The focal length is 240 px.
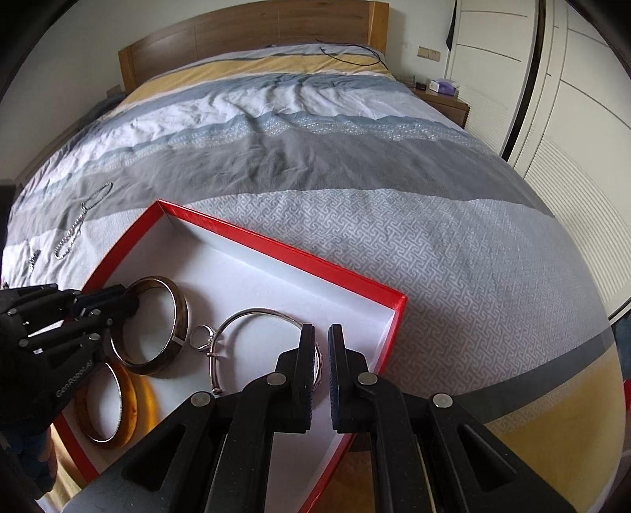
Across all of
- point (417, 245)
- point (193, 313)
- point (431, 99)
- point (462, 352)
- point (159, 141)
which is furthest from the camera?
point (431, 99)

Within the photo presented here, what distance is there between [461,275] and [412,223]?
0.193 feet

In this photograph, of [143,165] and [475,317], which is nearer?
[475,317]

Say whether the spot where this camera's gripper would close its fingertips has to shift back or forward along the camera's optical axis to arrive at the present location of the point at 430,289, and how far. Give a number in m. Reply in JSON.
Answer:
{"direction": "forward", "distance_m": 0.026}

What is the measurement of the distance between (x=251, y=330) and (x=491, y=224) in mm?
236

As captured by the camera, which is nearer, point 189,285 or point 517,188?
point 189,285

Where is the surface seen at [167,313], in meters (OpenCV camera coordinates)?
(-0.111, 0.032, 0.149)

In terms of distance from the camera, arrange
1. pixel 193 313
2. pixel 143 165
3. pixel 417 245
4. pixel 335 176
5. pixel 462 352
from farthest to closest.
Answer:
pixel 143 165 → pixel 335 176 → pixel 417 245 → pixel 193 313 → pixel 462 352

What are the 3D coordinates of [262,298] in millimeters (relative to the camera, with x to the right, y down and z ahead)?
(-38, 19, 156)

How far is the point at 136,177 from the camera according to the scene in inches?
10.42

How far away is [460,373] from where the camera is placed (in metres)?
0.121

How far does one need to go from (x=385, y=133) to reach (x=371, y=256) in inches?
10.16

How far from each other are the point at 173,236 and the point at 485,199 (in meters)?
0.321

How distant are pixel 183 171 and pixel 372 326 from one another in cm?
28.3

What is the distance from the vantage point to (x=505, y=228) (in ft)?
0.639

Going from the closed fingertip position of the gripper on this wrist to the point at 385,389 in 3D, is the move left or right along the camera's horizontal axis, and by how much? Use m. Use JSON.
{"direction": "right", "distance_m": 0.019}

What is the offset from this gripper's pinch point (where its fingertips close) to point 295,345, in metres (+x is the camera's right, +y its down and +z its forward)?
(-0.016, 0.009, 0.011)

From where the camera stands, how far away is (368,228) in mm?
187

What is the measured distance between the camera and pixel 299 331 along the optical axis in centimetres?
14.5

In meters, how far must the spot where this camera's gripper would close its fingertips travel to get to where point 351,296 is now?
0.028

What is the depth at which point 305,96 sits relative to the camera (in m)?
0.479

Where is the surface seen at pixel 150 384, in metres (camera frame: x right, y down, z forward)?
(-0.114, 0.078, 0.119)

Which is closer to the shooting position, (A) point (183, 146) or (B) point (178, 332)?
(B) point (178, 332)

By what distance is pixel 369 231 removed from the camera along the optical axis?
185 millimetres

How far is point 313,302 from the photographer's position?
0.500ft

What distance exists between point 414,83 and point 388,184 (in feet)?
5.029

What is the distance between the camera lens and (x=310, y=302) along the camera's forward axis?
15.3 centimetres
